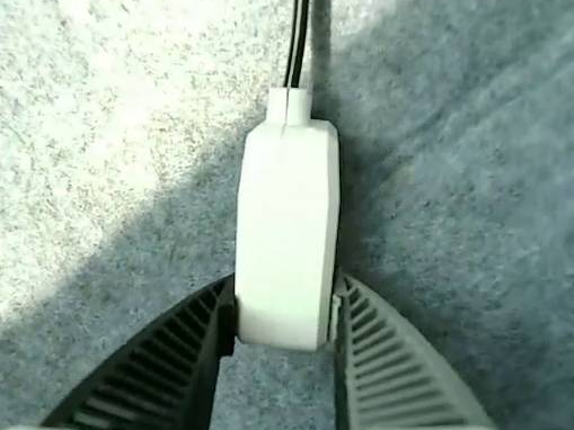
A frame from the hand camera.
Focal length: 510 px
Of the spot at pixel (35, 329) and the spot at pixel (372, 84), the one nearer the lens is the spot at pixel (372, 84).
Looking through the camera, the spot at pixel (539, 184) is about 117 mm away.
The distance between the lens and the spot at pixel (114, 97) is 139 mm.
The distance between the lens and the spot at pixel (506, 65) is 110 mm.
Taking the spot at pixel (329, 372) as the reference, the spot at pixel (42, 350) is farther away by 29 mm.
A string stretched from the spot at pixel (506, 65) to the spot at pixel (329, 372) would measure 96 mm.
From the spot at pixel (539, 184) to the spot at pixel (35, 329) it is 166 mm.
